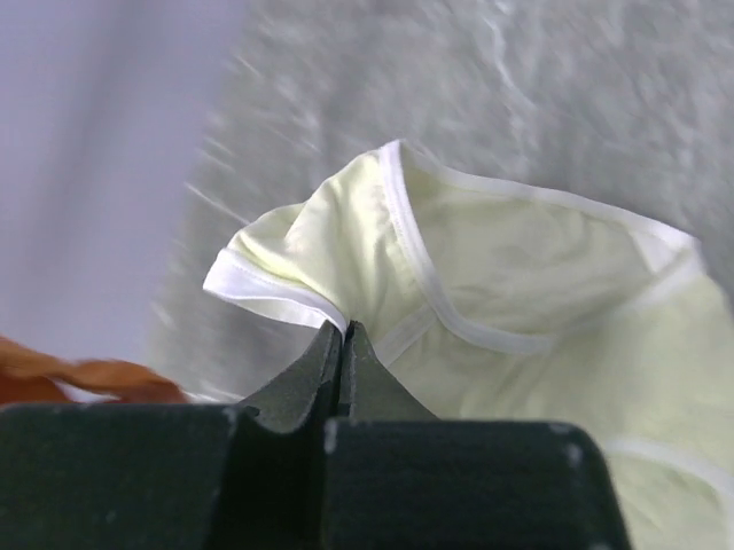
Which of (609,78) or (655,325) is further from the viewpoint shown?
(609,78)

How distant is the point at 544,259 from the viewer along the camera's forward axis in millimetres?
242

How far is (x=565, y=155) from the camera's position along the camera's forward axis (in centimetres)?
27.3

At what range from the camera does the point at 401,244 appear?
0.16m

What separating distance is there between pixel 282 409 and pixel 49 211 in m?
0.51

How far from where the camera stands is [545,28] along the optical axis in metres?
0.30

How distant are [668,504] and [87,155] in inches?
22.55

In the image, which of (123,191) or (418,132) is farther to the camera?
(123,191)

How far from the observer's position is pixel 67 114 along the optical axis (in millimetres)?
465

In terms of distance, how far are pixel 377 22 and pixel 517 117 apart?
19.2 centimetres

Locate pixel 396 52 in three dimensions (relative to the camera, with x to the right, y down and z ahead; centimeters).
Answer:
(2.7, -19.5, 38.6)

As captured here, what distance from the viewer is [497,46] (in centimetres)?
32.2

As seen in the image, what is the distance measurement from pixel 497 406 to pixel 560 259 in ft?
0.28

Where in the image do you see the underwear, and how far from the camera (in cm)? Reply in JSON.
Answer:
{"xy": [528, 287], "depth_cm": 23.9}

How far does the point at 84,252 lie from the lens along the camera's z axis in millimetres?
493

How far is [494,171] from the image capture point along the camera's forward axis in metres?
0.30

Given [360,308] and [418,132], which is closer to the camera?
[360,308]

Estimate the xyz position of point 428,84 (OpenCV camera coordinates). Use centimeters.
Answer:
(5.0, -15.4, 35.5)
